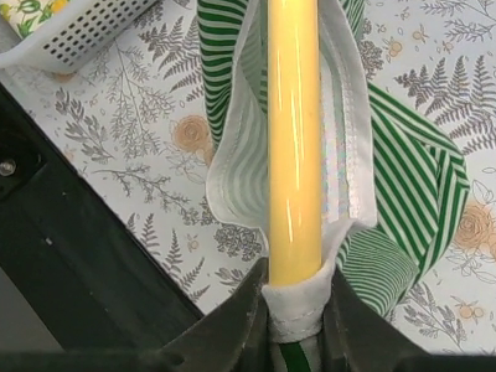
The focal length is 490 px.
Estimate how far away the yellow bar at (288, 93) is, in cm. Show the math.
Real span ~ 1.1 cm
Edge pixels: (269, 93), (319, 93)
Apparent span = 319 - 269 = 50 px
Distance = focal length * real span / apparent span = 490 * 1.1 / 50 = 10.8 cm
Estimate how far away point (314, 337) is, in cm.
10.6
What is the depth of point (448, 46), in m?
0.489
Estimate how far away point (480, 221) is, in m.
0.449
